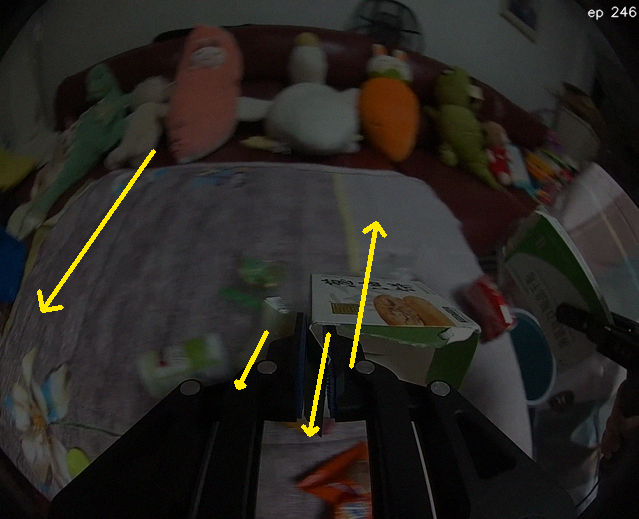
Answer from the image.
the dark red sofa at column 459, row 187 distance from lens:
72 cm
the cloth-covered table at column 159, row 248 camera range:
33 cm
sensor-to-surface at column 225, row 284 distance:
31 cm
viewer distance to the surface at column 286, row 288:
31 cm
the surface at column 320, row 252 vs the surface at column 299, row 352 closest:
the surface at column 299, row 352
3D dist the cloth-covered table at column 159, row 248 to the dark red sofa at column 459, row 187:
87 cm
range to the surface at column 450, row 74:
67 cm
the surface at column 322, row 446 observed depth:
19 cm
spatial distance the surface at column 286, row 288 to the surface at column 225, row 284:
8 cm
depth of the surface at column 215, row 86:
60 cm
